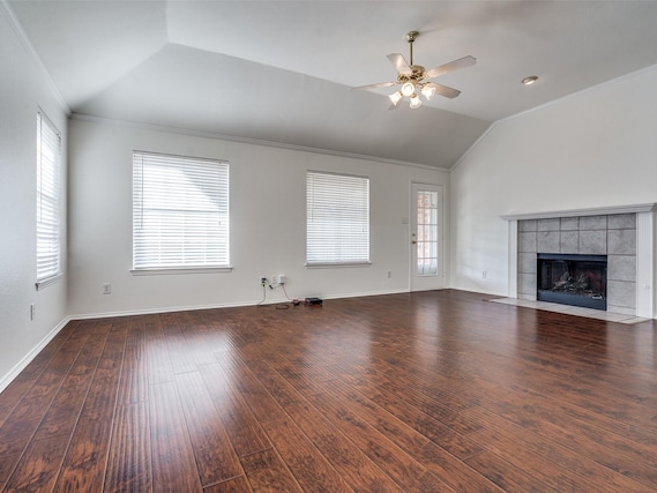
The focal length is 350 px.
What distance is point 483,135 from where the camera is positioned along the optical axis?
633 centimetres

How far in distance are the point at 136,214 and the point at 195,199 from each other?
0.75 m

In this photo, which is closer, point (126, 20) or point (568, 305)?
point (126, 20)

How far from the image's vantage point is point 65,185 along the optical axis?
4.03 m

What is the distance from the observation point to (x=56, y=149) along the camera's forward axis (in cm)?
368

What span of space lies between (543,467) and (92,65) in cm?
450

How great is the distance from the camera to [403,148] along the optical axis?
6147 mm

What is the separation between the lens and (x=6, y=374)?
7.62 feet

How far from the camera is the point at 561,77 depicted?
4416mm

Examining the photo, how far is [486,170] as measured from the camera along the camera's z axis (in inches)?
248

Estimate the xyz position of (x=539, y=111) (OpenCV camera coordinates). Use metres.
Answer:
(3.23, -2.06, 5.37)

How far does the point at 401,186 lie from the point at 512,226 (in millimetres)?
1993

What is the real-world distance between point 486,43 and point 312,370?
11.7ft

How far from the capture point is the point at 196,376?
2.46m

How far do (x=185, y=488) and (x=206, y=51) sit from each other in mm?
3831

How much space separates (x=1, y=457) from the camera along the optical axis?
153 centimetres

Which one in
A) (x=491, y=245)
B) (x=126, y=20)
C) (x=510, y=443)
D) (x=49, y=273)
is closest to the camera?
(x=510, y=443)

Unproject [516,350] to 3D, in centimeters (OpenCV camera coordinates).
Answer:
(162, 90, 304)

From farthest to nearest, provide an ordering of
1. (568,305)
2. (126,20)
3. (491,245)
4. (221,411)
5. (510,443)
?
1. (491,245)
2. (568,305)
3. (126,20)
4. (221,411)
5. (510,443)

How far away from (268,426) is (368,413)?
0.54 metres

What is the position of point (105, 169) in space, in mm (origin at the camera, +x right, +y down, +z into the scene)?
(-2744, -954, 4311)

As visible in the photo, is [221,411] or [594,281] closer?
[221,411]
